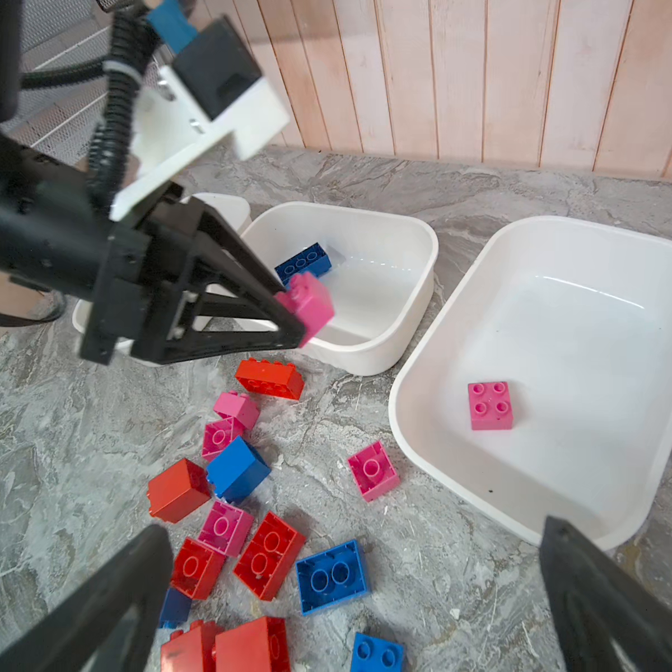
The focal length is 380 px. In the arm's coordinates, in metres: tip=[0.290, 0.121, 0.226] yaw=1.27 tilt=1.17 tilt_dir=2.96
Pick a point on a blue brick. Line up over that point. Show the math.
Blue brick: at (332, 579)
Going straight down, the gripper lands at: (433, 611)
Gap right in the picture ≈ -0.065 m
Gap up in the picture ≈ 0.018 m
Picture right, in the arm's axes = (cos(yaw), sin(yaw)) = (cos(1.27), sin(1.27)) = (0.296, 0.955)
Picture up, in the arm's axes = (-sin(yaw), cos(yaw)) = (-0.955, 0.296)
Move = gap right × picture right + gap up × picture up = -0.065 × (0.296, 0.955) + 0.018 × (-0.955, 0.296) = (-0.036, -0.057) m
Target = tip + move = (0.290, 0.121) + (-0.036, -0.057) = (0.254, 0.064) m
Length of the move = √((-0.036)² + (-0.057)²) = 0.067 m
Already lined up (within 0.02 m)? 0.067 ≥ 0.02, so no
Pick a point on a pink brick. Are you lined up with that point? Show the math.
Pink brick: at (228, 523)
Going straight down, the gripper lands at: (433, 611)
Gap right in the picture ≈ -0.157 m
Gap up in the picture ≈ 0.059 m
Picture right, in the arm's axes = (cos(yaw), sin(yaw)) = (cos(1.27), sin(1.27)) = (0.296, 0.955)
Picture up, in the arm's axes = (-sin(yaw), cos(yaw)) = (-0.955, 0.296)
Move = gap right × picture right + gap up × picture up = -0.157 × (0.296, 0.955) + 0.059 × (-0.955, 0.296) = (-0.103, -0.132) m
Target = tip + move = (0.290, 0.121) + (-0.103, -0.132) = (0.187, -0.011) m
Length of the move = √((-0.103)² + (-0.132)²) = 0.167 m
Lined up (within 0.02 m)? 0.167 ≥ 0.02, so no
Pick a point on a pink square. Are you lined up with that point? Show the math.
Pink square: at (489, 395)
Going straight down, the gripper lands at: (433, 611)
Gap right in the picture ≈ 0.068 m
Gap up in the picture ≈ 0.132 m
Picture right, in the arm's axes = (cos(yaw), sin(yaw)) = (cos(1.27), sin(1.27)) = (0.296, 0.955)
Picture up, in the arm's axes = (-sin(yaw), cos(yaw)) = (-0.955, 0.296)
Move = gap right × picture right + gap up × picture up = 0.068 × (0.296, 0.955) + 0.132 × (-0.955, 0.296) = (-0.106, 0.104) m
Target = tip + move = (0.290, 0.121) + (-0.106, 0.104) = (0.184, 0.225) m
Length of the move = √((-0.106)² + 0.104²) = 0.148 m
Lined up (within 0.02 m)? 0.148 ≥ 0.02, so no
